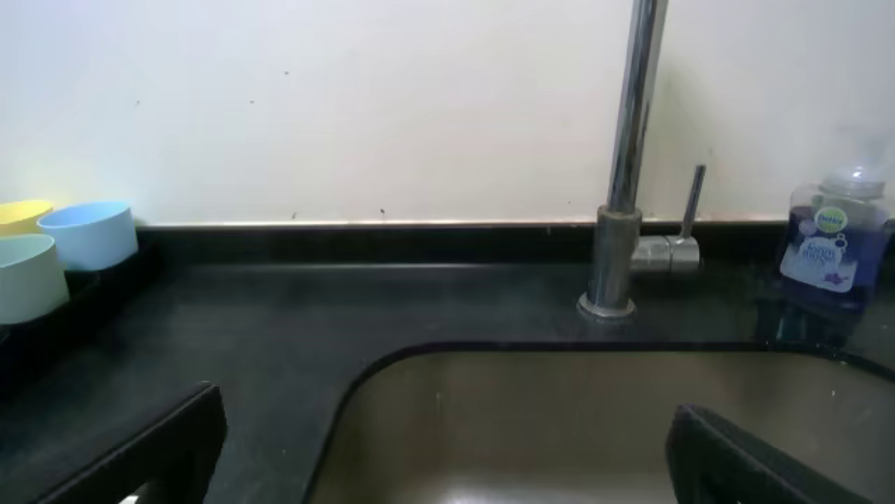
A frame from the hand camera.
[request] hey, could you tell me where the faucet is compared to the gripper's fingertips? i'd like x, y, z in millimetres, with the camera's axes being x right, y forward, z up.
[reply] (149, 281, 38)
[request] Tell me where the white cup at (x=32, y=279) is, measured from the fingertips: x, y, z in millimetres, camera axes x right, y forward, z up.
[reply] (-331, 267, 16)
